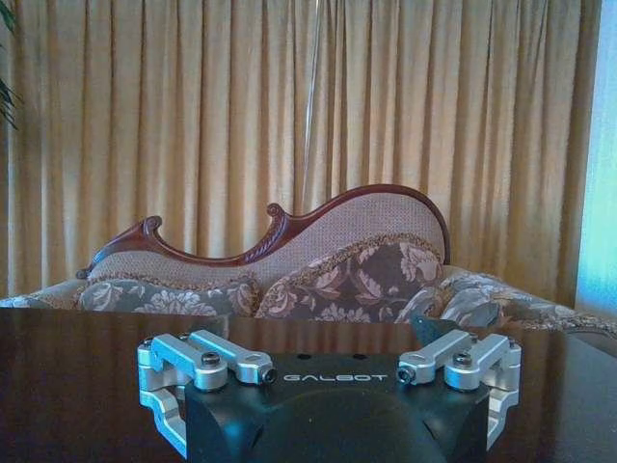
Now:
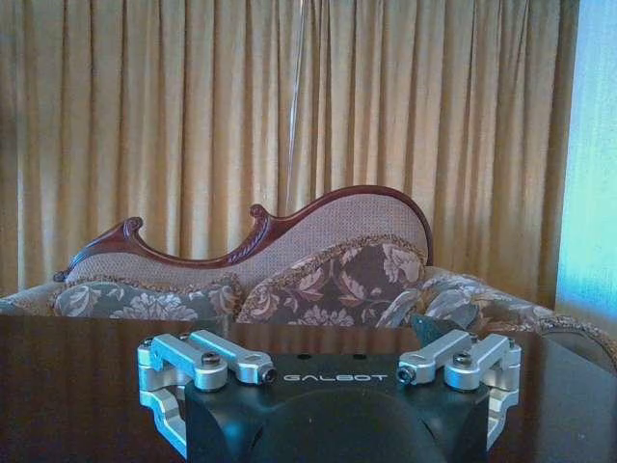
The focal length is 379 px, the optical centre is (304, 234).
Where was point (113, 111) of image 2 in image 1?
[132, 112]
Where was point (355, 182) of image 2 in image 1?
[371, 181]
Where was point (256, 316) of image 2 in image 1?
[274, 314]
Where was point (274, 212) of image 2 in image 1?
[290, 211]
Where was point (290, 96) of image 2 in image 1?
[306, 96]
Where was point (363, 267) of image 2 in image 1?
[380, 266]
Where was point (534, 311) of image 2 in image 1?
[556, 310]
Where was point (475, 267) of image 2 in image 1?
[492, 266]
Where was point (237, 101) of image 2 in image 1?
[254, 101]
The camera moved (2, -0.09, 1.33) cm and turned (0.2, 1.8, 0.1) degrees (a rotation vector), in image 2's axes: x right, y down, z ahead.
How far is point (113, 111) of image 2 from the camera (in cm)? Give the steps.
Match in image 1: (132, 112)
Lens distortion: small
Corrected for the turn = (132, 112) rotated by (-0.2, -1.8, -0.1) degrees = (117, 112)
Disparity in x = 117 - 113 = 4 px, too small to triangulate
Depth: about 215.3 cm
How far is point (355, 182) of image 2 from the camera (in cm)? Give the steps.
Match in image 1: (371, 181)
Lens distortion: small
Corrected for the turn = (371, 181) rotated by (-0.2, -1.8, -0.1) degrees = (359, 183)
Disparity in x = 359 - 355 = 4 px, too small to triangulate
Depth: about 226.1 cm
